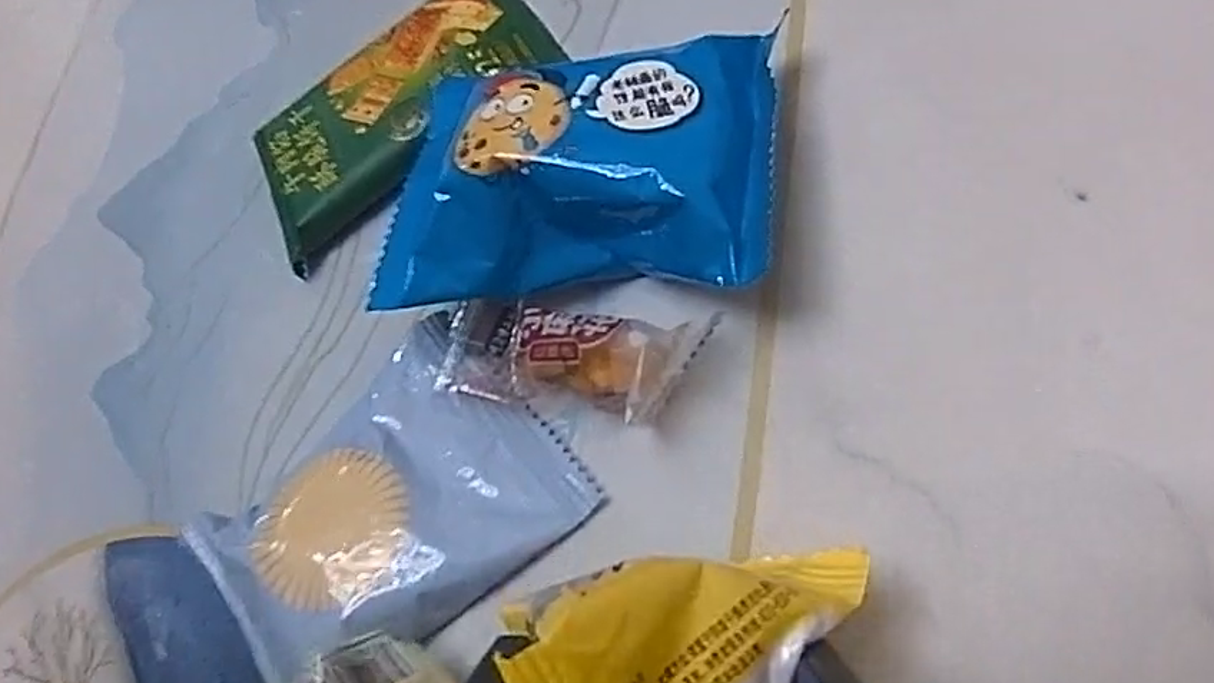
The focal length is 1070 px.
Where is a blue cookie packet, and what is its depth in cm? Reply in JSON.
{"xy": [627, 165], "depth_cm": 20.1}
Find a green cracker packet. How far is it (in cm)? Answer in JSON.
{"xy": [341, 146], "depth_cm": 26.0}
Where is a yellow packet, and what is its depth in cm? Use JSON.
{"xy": [652, 682], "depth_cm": 13.5}
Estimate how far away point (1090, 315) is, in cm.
19.4
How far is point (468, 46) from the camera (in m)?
0.257
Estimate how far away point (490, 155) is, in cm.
20.6
